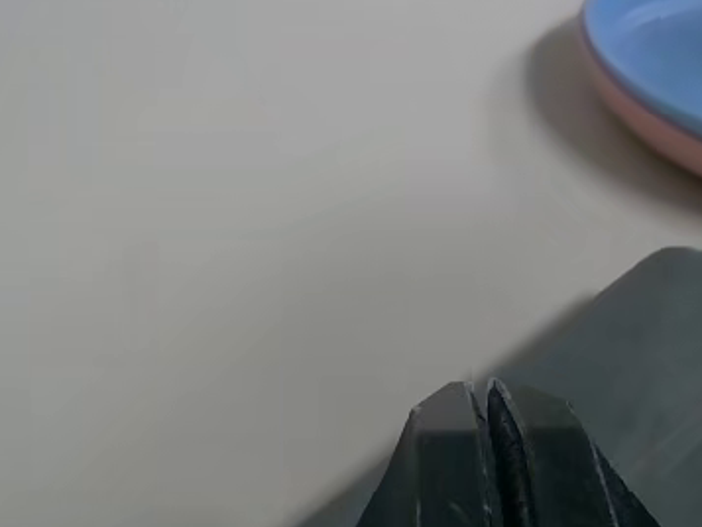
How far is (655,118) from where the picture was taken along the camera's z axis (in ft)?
0.91

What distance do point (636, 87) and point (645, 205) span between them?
0.04 meters

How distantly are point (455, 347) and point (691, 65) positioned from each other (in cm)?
20.0

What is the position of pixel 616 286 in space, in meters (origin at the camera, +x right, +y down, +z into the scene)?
(0.073, 0.006, 0.210)

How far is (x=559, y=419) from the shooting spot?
0.08 m

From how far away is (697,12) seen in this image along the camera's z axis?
0.37m

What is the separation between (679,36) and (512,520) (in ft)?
1.13

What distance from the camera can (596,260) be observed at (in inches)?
9.92

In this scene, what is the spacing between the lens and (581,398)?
17.7cm

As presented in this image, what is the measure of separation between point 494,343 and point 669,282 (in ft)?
0.17

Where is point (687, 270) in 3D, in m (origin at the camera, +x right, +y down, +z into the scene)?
(0.093, 0.002, 0.210)

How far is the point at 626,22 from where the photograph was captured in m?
0.35

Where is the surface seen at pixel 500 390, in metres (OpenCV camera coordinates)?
(0.017, 0.014, 0.087)

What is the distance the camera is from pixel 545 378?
7.19 inches

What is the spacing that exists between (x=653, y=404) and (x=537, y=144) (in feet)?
0.48

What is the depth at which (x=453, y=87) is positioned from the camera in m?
0.33

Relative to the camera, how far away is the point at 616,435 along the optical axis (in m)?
0.17
